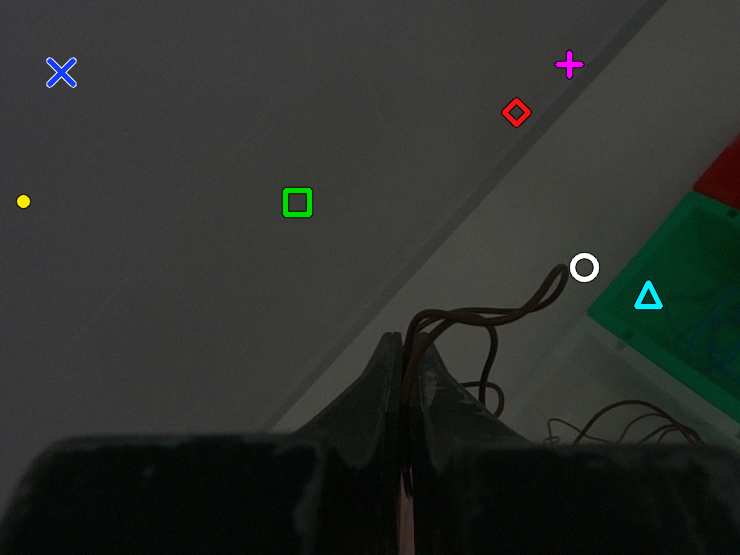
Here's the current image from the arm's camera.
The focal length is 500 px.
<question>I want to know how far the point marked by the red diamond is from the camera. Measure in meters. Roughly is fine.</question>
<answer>0.54 meters</answer>
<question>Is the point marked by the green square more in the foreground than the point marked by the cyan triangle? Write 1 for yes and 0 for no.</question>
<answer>0</answer>
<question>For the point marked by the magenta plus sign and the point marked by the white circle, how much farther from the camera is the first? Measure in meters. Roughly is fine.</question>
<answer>0.08 meters</answer>
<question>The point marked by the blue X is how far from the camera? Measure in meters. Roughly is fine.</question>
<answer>0.33 meters</answer>
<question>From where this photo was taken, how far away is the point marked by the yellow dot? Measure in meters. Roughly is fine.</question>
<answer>0.36 meters</answer>
